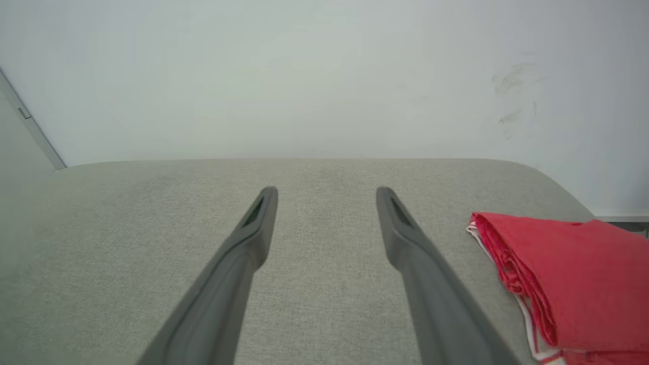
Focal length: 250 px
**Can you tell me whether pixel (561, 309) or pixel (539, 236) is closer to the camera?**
It looks like pixel (561, 309) is nearer.

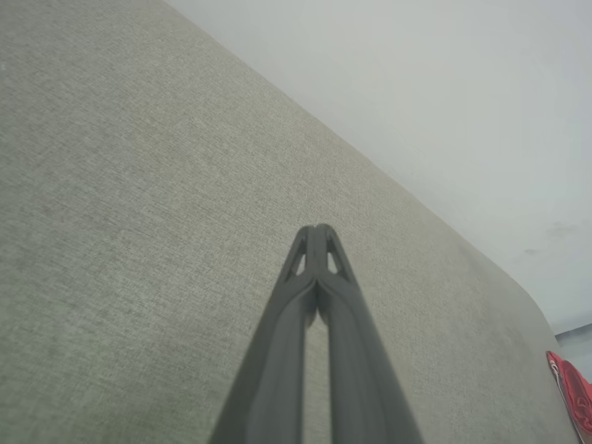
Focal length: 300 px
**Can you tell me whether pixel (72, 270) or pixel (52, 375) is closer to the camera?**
It looks like pixel (52, 375) is nearer.

